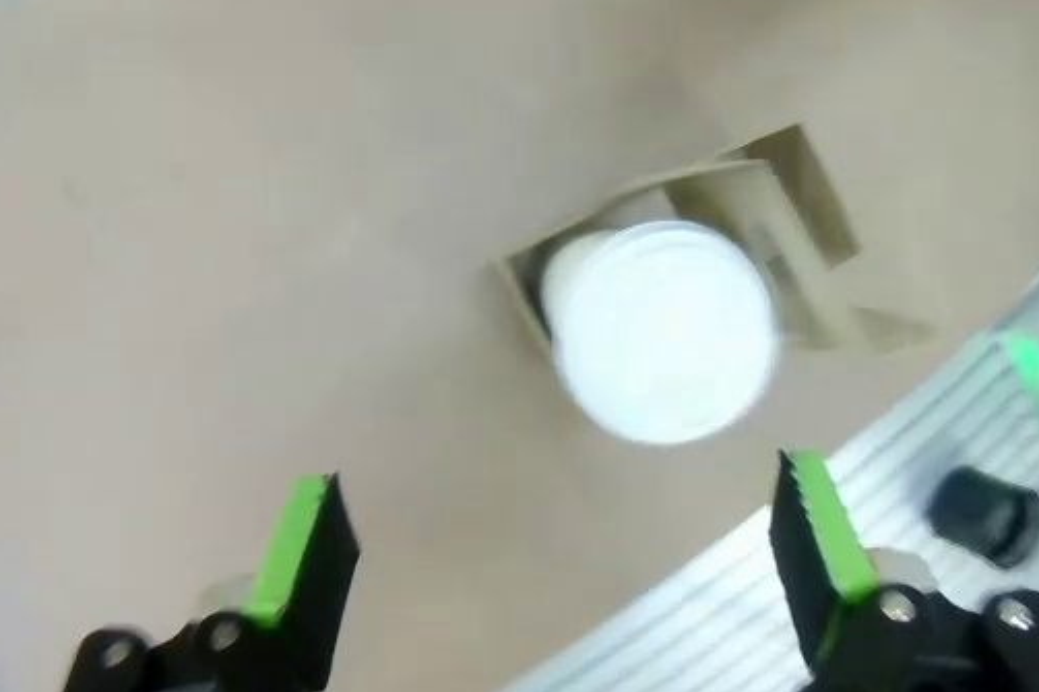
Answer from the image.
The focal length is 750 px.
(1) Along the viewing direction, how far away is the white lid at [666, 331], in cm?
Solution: Its depth is about 29.0 centimeters.
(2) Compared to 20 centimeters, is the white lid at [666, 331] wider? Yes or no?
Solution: no
